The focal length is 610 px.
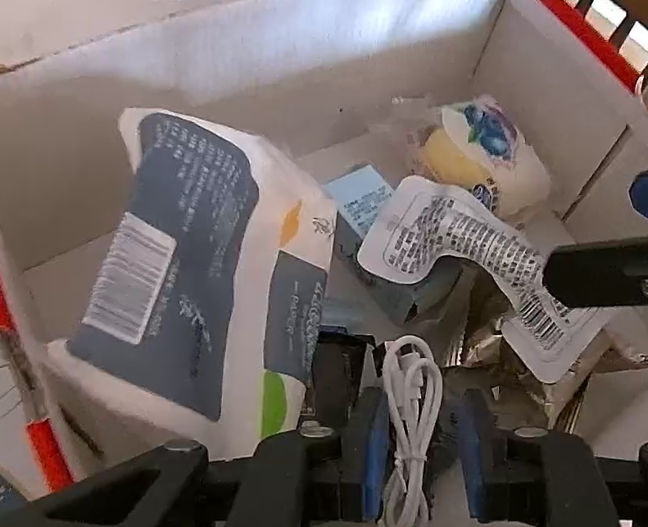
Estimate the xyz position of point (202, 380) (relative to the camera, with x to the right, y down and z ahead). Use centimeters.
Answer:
(-3.5, 3.2, 16.8)

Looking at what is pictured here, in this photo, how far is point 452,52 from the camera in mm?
321

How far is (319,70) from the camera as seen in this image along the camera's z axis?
11.09 inches

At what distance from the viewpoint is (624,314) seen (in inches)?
11.84

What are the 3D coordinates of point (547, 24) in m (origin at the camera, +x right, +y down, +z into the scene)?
(0.111, -0.123, 0.280)

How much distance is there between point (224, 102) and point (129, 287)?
131 millimetres

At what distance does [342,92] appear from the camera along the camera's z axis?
0.30m

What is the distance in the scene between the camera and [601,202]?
298 millimetres

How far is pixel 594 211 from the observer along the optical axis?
11.98 inches

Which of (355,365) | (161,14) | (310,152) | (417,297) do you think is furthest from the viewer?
(161,14)

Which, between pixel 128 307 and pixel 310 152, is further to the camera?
pixel 310 152

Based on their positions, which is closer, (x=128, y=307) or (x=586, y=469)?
(x=586, y=469)

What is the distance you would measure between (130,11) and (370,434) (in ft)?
1.21

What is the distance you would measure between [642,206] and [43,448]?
0.689 feet

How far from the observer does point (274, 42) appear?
25.1 cm

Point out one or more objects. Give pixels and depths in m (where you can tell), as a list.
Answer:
- white flat pouch (471, 252): 0.247 m
- tissue pack (192, 268): 0.176 m
- blueberry bun packet (487, 153): 0.290 m
- coiled white cable (410, 432)

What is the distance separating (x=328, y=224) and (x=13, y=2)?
323mm

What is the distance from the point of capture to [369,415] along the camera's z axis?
0.12 metres
